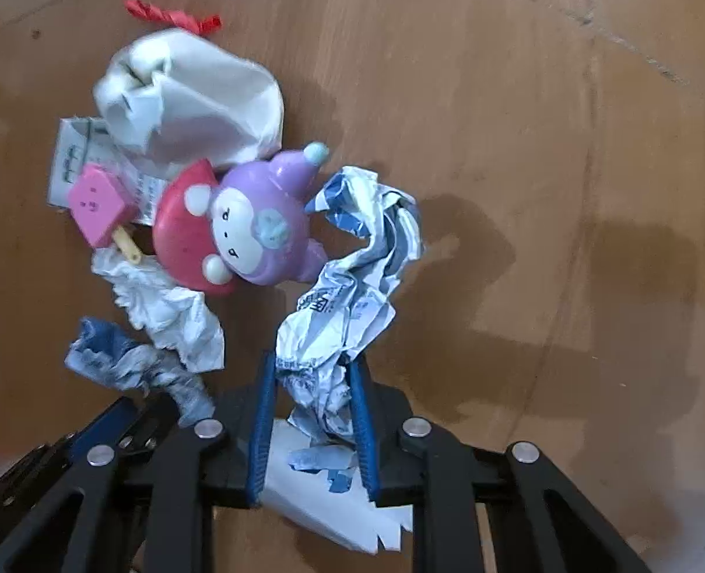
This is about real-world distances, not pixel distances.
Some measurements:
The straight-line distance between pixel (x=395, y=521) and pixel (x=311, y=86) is 0.226 meters.
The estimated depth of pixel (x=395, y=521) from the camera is 0.162 meters.
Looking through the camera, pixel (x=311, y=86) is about 0.150 meters away.
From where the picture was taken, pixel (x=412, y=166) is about 0.155 meters away.
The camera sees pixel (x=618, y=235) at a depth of 0.152 meters.
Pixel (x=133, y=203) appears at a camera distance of 0.148 meters.
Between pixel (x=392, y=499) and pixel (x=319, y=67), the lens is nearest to pixel (x=392, y=499).
